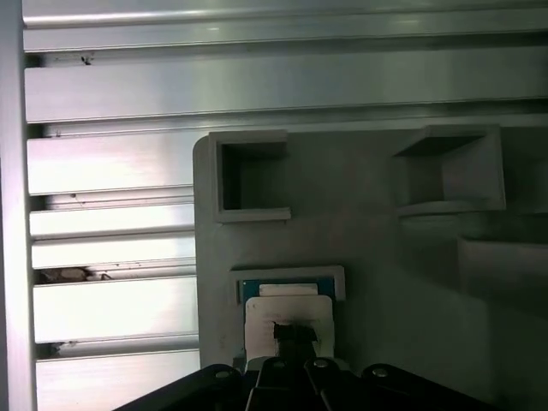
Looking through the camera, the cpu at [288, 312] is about 164 millimetres away.
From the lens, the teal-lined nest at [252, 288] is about 167 millimetres away.
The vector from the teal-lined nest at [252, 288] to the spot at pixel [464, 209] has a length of 103 millimetres.
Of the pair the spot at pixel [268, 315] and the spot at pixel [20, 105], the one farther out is the spot at pixel [20, 105].
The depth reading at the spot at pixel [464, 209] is 146 millimetres.
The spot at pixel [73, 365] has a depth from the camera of 180 millimetres.
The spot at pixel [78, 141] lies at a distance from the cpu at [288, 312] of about 145 millimetres.
